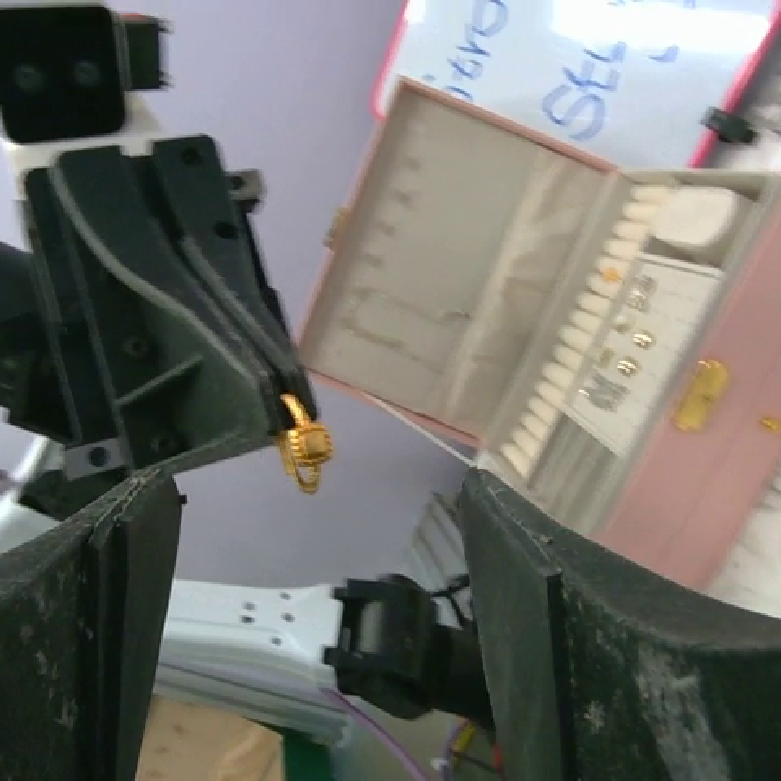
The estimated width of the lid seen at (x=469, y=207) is 16.3 centimeters.
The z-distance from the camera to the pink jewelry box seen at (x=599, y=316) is 48.3 centimeters.
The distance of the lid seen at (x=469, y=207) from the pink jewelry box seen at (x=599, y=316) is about 12.5 centimeters.
